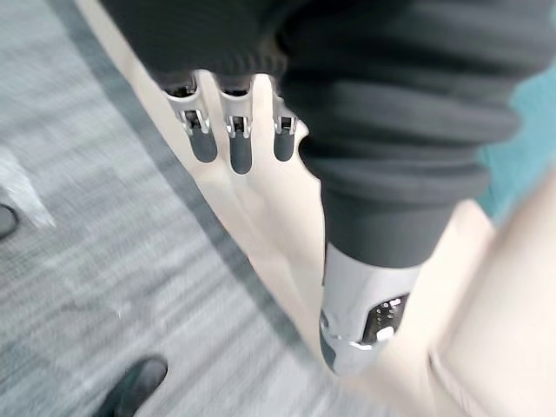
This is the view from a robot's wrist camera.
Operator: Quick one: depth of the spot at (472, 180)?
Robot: 58 millimetres.
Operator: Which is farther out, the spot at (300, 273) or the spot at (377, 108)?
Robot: The spot at (300, 273).
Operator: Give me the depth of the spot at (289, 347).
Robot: 709 millimetres.
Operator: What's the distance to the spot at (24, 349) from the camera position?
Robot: 458 millimetres.
